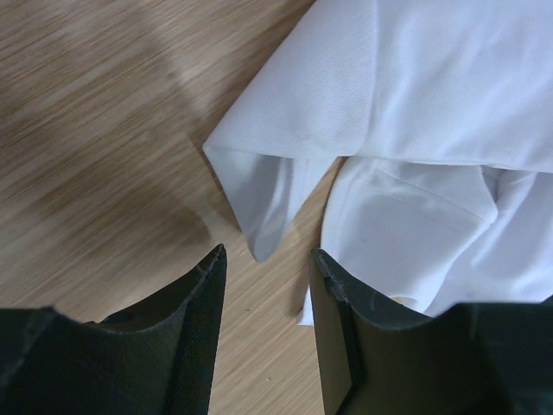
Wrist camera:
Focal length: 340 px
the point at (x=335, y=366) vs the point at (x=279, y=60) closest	point at (x=335, y=366)
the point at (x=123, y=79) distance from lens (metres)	0.100
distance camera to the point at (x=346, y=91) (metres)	0.113
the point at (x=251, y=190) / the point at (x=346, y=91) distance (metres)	0.054
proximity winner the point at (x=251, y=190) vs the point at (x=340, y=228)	point at (x=251, y=190)
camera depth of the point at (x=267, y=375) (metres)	0.254
